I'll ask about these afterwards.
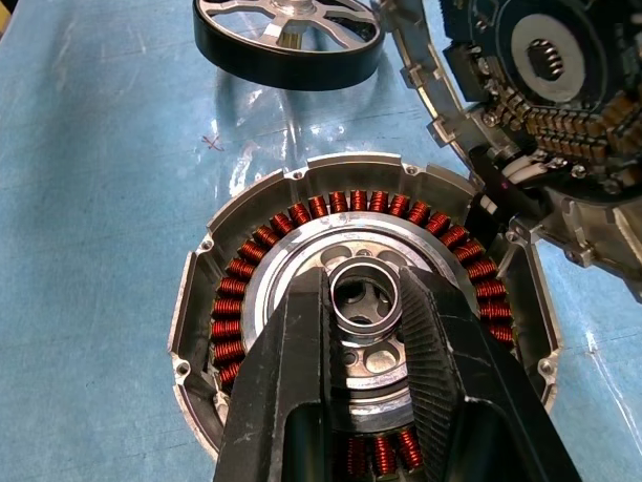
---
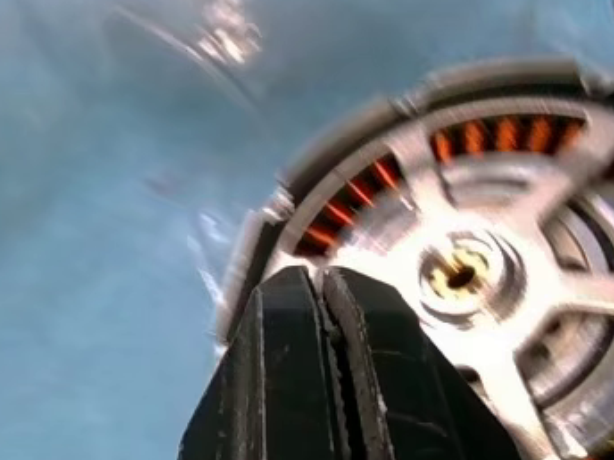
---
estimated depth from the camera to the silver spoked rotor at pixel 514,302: 11.1 cm
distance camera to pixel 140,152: 22.2 cm
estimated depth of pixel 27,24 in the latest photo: 30.6 cm
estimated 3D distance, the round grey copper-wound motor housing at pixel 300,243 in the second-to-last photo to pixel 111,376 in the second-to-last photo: 7.6 cm
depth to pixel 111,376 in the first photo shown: 12.9 cm
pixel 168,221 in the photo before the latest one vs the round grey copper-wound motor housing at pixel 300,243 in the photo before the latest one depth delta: 4.7 cm
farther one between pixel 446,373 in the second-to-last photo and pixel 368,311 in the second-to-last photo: pixel 368,311 in the second-to-last photo
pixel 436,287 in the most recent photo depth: 11.7 cm
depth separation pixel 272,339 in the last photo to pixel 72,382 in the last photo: 11.0 cm
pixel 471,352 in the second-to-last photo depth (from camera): 6.6 cm
